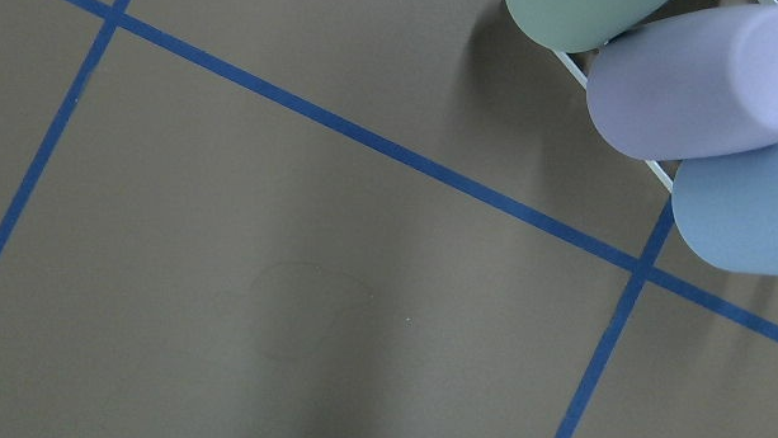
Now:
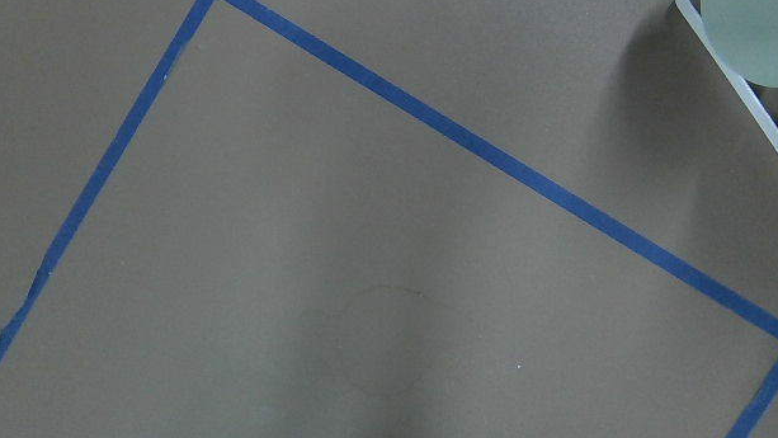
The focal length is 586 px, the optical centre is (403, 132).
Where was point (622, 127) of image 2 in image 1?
[474, 103]
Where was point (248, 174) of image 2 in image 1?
[156, 178]
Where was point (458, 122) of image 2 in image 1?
[336, 113]
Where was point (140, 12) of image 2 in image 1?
[50, 45]
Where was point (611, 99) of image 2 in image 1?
[462, 81]
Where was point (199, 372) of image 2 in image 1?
[126, 362]
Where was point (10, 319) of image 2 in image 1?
out of view
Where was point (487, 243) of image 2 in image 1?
[371, 215]
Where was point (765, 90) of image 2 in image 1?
[584, 60]
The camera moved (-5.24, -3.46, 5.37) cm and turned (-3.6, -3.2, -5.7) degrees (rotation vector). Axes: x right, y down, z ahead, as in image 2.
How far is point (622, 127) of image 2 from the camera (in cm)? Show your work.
Match in image 1: (474, 103)
Lens distortion: small
Without the rotation = (474, 103) rotated by (3.6, 3.2, 5.7) degrees = (512, 75)
Disparity in x = 512 - 622 = -110 px
Pixels from centre = 512 - 403 = 109 px
Depth = (focal length × move right - pixels from centre × move ahead) / disparity = (586 × (-5.24) - 109 × 5.37) / (-110) = (-3070.64 - 585.33) / (-110) = -3655.97 / (-110) = 33.2 cm
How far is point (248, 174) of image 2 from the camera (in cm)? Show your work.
Match in image 1: (156, 178)
Lens distortion: small
Without the rotation = (156, 178) rotated by (3.6, 3.2, 5.7) degrees = (193, 118)
Disparity in y = 118 - 174 = -56 px
Pixels from centre = 118 - 132 = -14 px
Depth = (focal length × move down - pixels from centre × move ahead) / disparity = (586 × (-3.46) - (-14) × 5.37) / (-56) = (-2027.56 - (-75.18)) / (-56) = -1952.38 / (-56) = 34.9 cm
